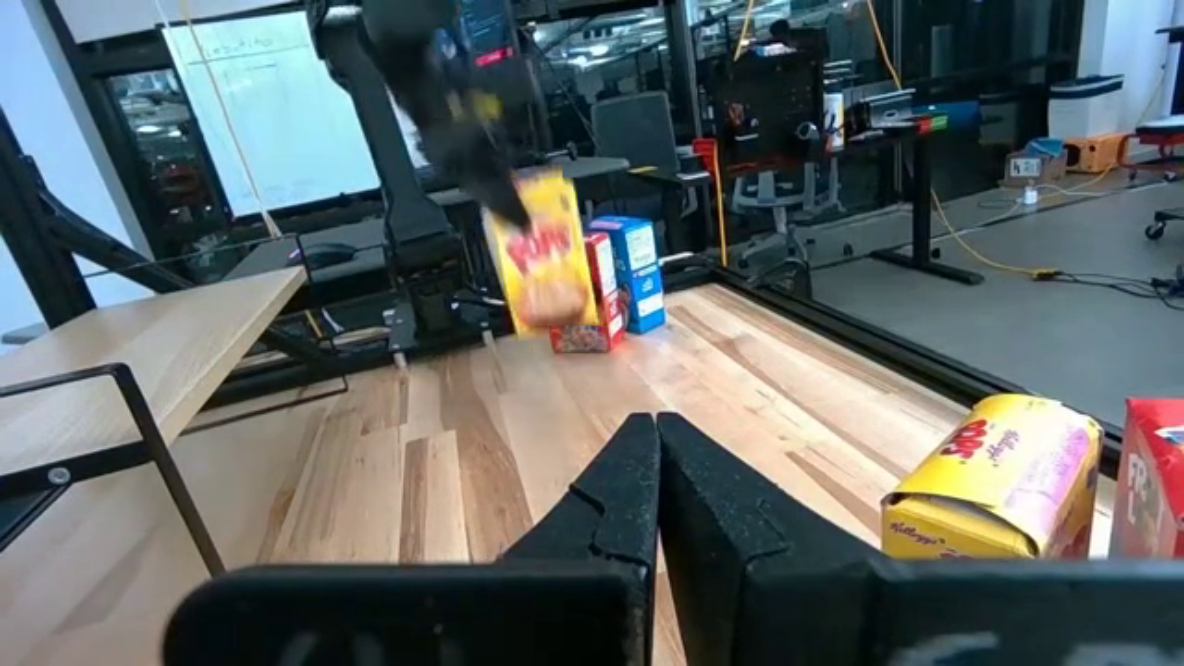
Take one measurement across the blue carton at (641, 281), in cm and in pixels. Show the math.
Real size ≈ 13.2 cm
Opposite edges: (617, 217), (658, 324)
Size in pixels = √((658 − 617)² + (324 − 217)²) = 115 px
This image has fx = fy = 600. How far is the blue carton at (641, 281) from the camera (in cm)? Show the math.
Distance from the camera = focal length × real size / size in pixels = 600 × 13.2 / 115 = 68.9 cm
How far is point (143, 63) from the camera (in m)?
2.600
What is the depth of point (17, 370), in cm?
40.0
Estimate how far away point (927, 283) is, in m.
3.180
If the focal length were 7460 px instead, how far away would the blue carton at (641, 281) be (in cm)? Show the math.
Distance from the camera = focal length × real size / size in pixels = 7460 × 13.2 / 115 = 856.3 cm
